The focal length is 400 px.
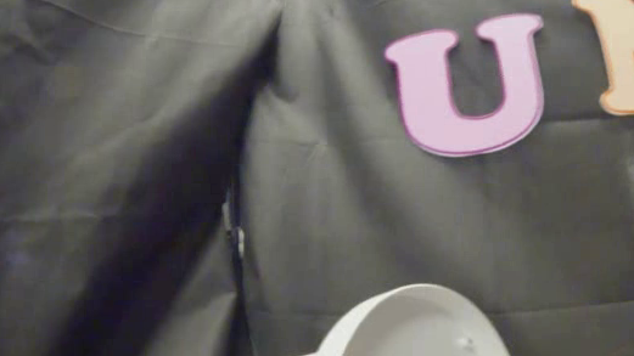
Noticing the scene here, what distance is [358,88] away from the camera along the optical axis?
2.611 ft

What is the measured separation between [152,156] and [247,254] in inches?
11.56

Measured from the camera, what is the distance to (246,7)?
2.844 feet

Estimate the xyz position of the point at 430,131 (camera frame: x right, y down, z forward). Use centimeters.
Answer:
(20.3, -10.0, 71.0)

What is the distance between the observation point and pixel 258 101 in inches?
34.64

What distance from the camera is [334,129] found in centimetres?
80.9

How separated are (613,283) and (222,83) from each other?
865 mm

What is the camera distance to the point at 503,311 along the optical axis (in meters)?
0.59

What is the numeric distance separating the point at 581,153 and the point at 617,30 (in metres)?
0.30

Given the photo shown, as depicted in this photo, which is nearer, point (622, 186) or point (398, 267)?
point (622, 186)

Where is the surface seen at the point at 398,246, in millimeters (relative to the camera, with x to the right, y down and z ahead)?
(147, 143, 710)

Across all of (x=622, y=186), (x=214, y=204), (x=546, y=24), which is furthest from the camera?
(x=214, y=204)

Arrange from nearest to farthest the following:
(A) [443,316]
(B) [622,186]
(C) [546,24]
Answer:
(A) [443,316]
(B) [622,186]
(C) [546,24]

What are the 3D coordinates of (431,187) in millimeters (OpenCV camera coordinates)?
(203, 19, 692)

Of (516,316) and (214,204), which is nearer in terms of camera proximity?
(516,316)

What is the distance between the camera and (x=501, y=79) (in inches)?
25.56

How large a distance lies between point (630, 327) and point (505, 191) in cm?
36.6

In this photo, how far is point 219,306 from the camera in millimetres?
709

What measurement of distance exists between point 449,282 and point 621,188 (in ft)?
1.19

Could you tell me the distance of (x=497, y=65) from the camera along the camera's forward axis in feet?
2.17

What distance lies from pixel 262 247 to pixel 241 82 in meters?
0.40

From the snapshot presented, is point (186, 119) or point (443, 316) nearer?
point (443, 316)

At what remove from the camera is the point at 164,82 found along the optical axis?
715 mm
